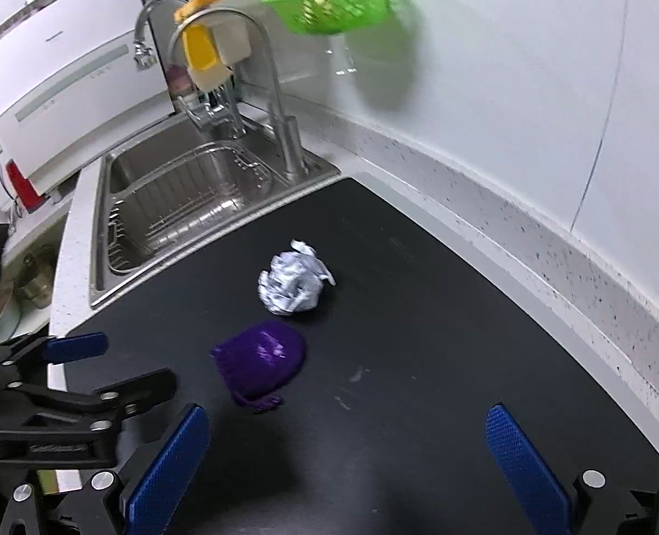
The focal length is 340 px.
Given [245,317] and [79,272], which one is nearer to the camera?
[245,317]

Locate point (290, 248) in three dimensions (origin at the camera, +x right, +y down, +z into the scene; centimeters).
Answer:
(-4.4, -2.2, 37.7)

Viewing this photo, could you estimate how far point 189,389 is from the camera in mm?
270

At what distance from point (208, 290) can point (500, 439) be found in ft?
1.067

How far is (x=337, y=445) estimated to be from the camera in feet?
0.723

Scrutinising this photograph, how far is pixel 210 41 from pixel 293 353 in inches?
17.56

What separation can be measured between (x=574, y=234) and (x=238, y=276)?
34.3 cm

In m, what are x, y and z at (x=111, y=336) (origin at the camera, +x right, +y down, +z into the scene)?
(-0.256, 0.071, 0.328)

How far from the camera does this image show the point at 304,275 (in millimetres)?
286

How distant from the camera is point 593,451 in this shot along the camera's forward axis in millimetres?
172

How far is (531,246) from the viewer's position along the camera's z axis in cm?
29.4

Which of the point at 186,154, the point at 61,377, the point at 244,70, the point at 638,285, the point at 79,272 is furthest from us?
the point at 244,70

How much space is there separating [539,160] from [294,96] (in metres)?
0.506

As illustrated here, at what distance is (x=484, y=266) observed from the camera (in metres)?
0.320

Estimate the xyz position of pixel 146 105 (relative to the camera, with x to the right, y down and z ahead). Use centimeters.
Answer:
(-57.8, -53.3, 87.0)

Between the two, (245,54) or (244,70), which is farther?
(244,70)

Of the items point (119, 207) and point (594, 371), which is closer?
point (594, 371)

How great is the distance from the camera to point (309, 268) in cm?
29.4

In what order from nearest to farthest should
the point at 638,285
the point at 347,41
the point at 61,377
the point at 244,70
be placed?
1. the point at 638,285
2. the point at 61,377
3. the point at 347,41
4. the point at 244,70

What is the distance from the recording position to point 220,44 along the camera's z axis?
1.772 ft

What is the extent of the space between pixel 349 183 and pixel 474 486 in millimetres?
388

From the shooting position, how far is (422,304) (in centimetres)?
29.8

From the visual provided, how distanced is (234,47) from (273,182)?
35.8 centimetres
